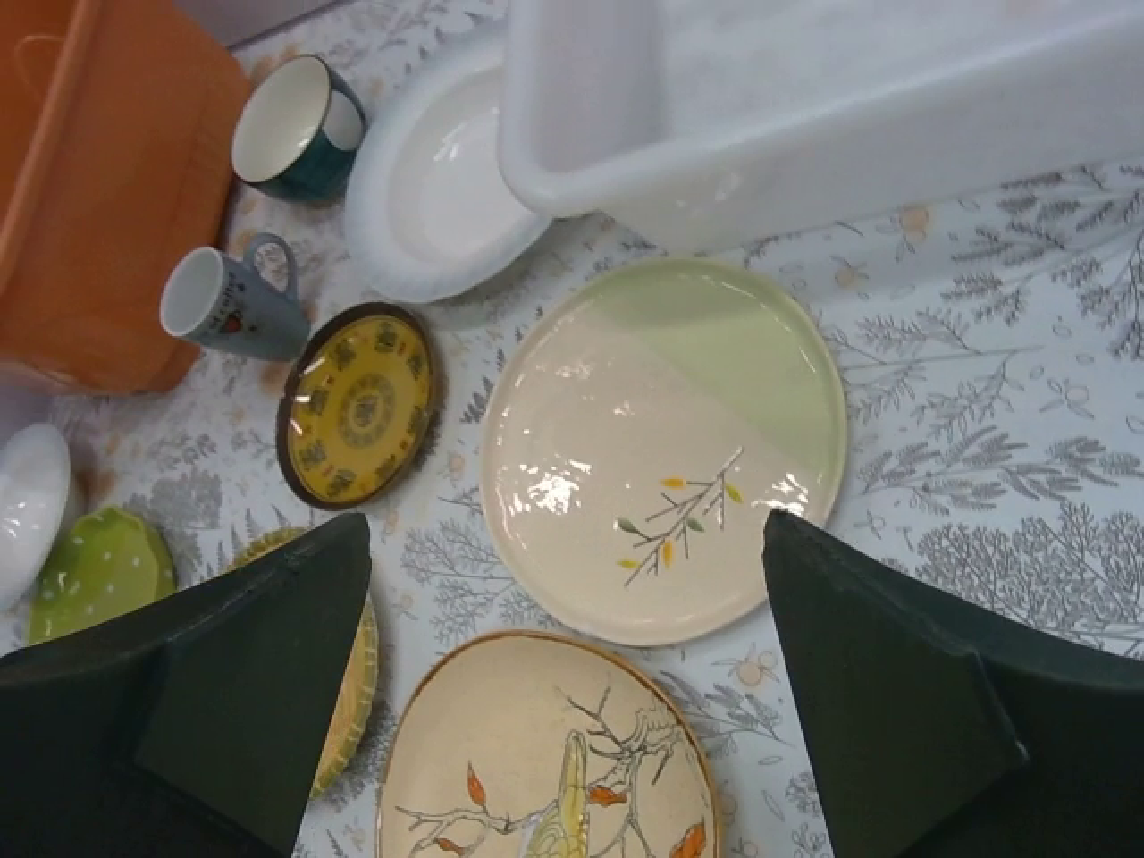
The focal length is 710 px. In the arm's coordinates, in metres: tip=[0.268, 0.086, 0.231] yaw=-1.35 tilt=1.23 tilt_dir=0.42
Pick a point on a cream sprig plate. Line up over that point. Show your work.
Cream sprig plate: at (662, 447)
Spot straight below the gripper: (796, 600)
Error right in the image ≈ -0.062 m
Error up in the image ≈ 0.083 m
Image right, in the arm's axes = (cos(yaw), sin(yaw)) = (cos(-1.35), sin(-1.35)) = (0.219, -0.976)
Image up, in the arm's axes = (-sin(yaw), cos(yaw)) = (0.976, 0.219)
Move = error right · image right + error up · image up = -0.062 · (0.219, -0.976) + 0.083 · (0.976, 0.219) = (0.067, 0.079) m
Target = tip + move = (0.268, 0.086) + (0.067, 0.079) = (0.335, 0.165) m
Length of the move = √(0.067² + 0.079²) = 0.104 m
Lined up before moving (within 0.02 m)? 0.104 ≥ 0.02, so no
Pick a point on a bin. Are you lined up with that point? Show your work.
Bin: at (805, 126)
Spot straight below the gripper: (796, 600)
Error right in the image ≈ 0.044 m
Error up in the image ≈ 0.157 m
Image right, in the arm's axes = (cos(yaw), sin(yaw)) = (cos(-1.35), sin(-1.35)) = (0.219, -0.976)
Image up, in the arm's axes = (-sin(yaw), cos(yaw)) = (0.976, 0.219)
Move = error right · image right + error up · image up = 0.044 · (0.219, -0.976) + 0.157 · (0.976, 0.219) = (0.163, -0.009) m
Target = tip + move = (0.268, 0.086) + (0.163, -0.009) = (0.431, 0.077) m
Length of the move = √(0.163² + (-0.009)²) = 0.163 m
Lined up (within 0.02 m)? 0.163 ≥ 0.02, so no
